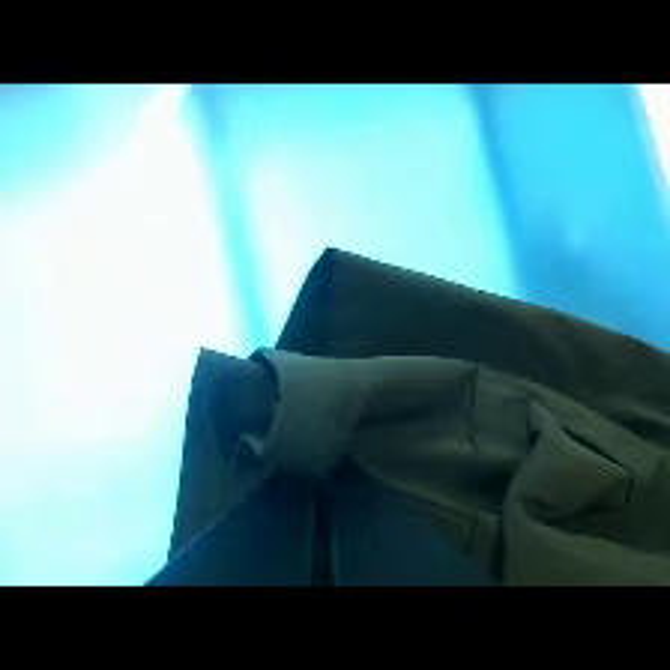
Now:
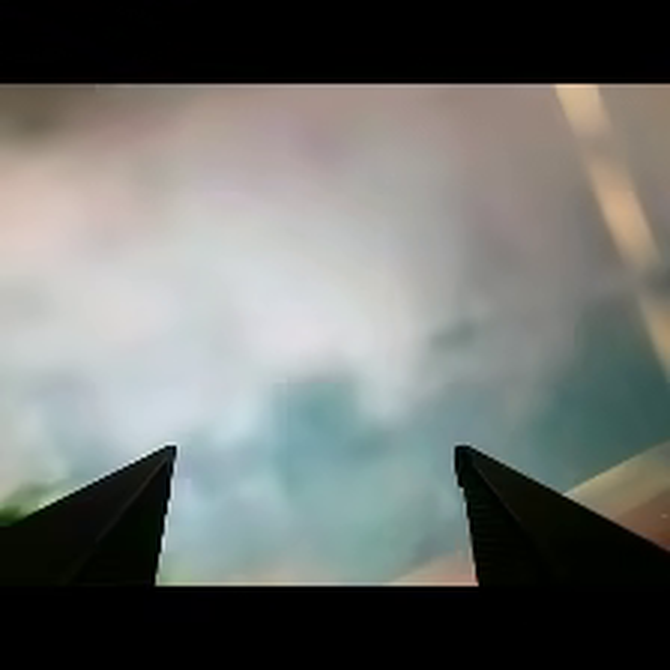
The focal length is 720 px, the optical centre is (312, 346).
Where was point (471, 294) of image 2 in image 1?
out of view
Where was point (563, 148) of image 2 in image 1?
out of view
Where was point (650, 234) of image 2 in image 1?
out of view
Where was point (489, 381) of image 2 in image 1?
out of view
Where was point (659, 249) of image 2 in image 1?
out of view
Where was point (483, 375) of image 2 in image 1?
out of view
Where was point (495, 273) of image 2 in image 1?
out of view
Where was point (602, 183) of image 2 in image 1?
out of view
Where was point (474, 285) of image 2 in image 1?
out of view
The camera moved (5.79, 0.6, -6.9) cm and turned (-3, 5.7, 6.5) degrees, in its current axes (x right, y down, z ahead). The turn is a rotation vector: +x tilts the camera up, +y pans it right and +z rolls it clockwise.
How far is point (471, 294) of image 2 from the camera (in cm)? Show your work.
Match in image 1: out of view, so can't triangulate
Estimated depth: about 42.3 cm
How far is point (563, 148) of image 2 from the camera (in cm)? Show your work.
Match in image 1: out of view, so can't triangulate
Estimated depth: about 45.7 cm
